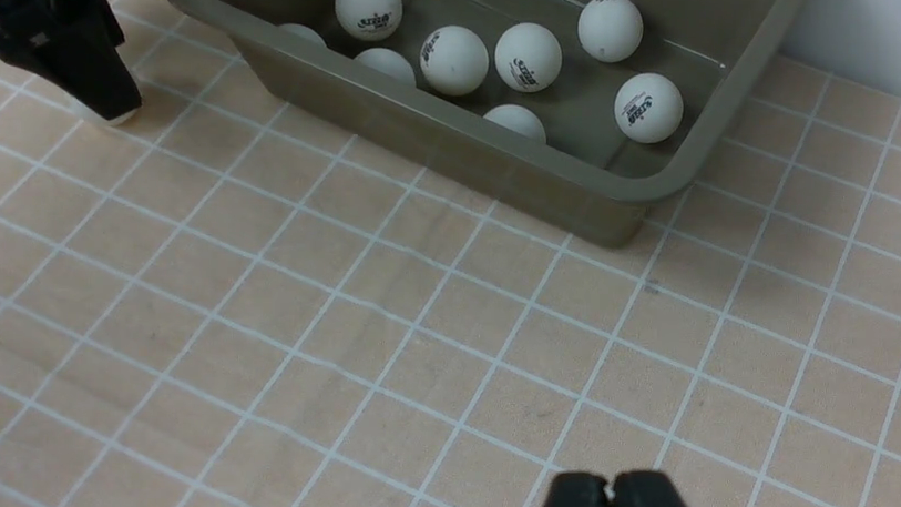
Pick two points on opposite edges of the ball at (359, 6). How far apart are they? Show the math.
Physical size ≈ 3.9 cm
Endpoints: (335, 6), (401, 6)
Size in the image = 401 - 335 = 66 px
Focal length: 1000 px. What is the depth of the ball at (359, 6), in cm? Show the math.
Distance from the camera = focal length * physical size / size in the image = 1000 * 3.9 / 66 = 59.1 cm
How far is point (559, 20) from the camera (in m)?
0.65
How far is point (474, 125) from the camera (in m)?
0.48
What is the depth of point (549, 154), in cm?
47.1
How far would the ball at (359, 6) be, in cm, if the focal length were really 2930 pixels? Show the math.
Distance from the camera = focal length * physical size / size in the image = 2930 * 3.9 / 66 = 173.1 cm
